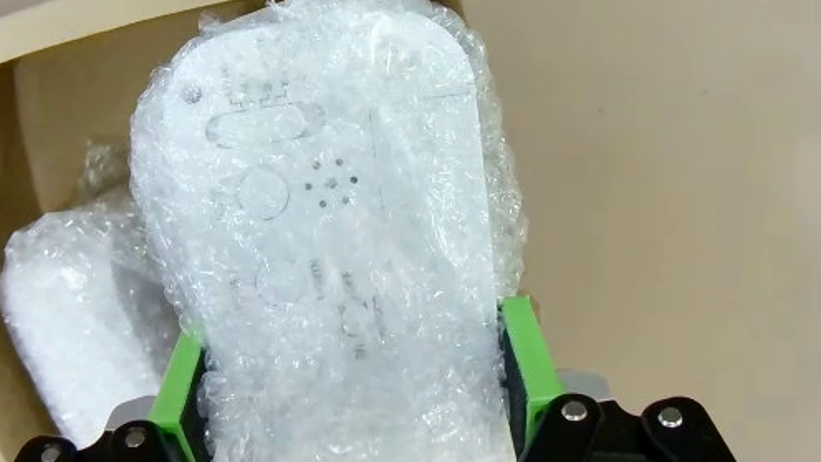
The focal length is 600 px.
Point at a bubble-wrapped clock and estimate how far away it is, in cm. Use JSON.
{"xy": [331, 257], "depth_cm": 12.2}
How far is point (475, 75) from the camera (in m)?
0.12
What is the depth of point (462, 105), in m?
0.12
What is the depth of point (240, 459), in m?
0.12
